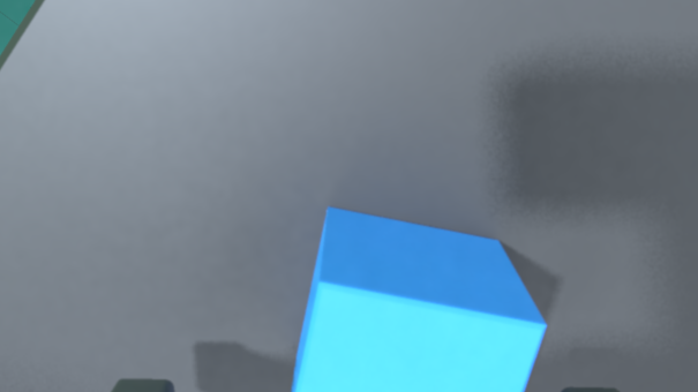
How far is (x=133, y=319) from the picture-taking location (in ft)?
0.408

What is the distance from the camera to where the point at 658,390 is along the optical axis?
12.8 centimetres

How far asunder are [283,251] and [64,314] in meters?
0.045

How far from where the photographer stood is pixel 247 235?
118 mm

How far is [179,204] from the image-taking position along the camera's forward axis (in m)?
0.117

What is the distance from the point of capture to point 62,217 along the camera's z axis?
0.118m

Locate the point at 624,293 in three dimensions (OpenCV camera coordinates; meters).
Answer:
(0.053, 0.019, 0.122)

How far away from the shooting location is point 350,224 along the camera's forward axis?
110 mm

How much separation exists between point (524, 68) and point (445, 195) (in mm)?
26

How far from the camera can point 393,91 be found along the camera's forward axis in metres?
0.110

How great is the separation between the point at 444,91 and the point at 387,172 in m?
0.018

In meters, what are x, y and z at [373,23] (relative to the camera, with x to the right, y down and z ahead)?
(0.004, -0.029, 0.106)

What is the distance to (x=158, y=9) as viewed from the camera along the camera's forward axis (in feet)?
0.347

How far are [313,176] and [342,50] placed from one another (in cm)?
2.3

